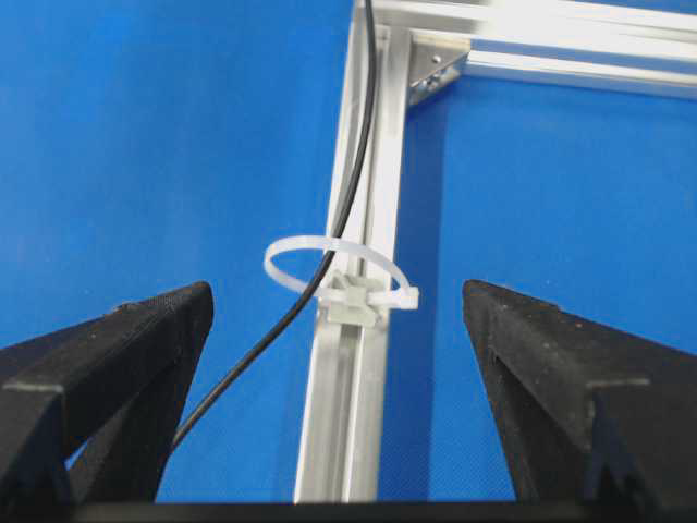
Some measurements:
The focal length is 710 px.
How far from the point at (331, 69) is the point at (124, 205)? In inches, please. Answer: 4.9
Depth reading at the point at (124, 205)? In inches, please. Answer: 12.7
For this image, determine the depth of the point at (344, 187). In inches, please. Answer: 11.8
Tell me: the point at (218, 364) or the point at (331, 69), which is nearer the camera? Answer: point at (218, 364)
